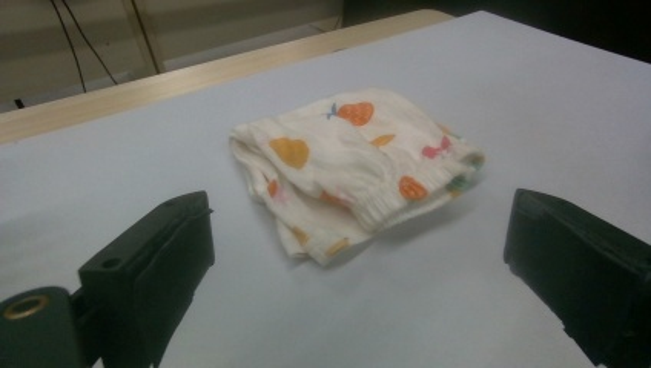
how much deeper in the frame is the surface at 191,345 than the surface at 528,197
Report lengths in cm.
Answer: 7.1 cm.
how much deeper in the frame is the surface at 137,37 than the surface at 117,296
Report lengths in cm.
Answer: 112.0 cm.
how much deeper in the frame is the surface at 266,65 than the surface at 435,310
Report lengths in cm.
Answer: 24.2 cm.
distance from camera to the surface at 310,54? Report lengths in cm.
Answer: 43.6 cm.
What's the spatial distance between the surface at 435,310 and the surface at 191,345? Report lengths in cm.
Answer: 12.1 cm.
